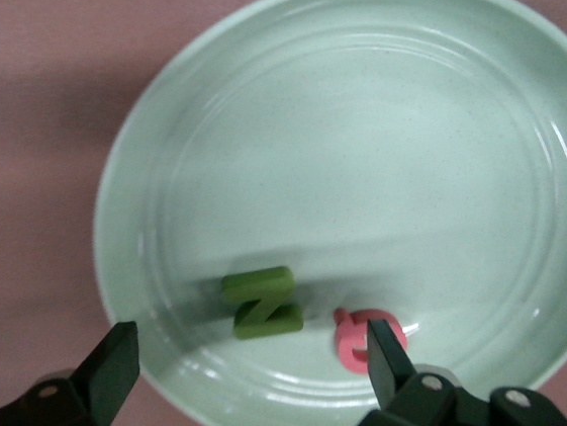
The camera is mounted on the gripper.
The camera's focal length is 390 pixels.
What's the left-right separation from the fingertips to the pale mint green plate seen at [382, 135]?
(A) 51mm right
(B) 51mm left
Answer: A
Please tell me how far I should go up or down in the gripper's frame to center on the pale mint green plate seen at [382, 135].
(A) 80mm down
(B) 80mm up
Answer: B
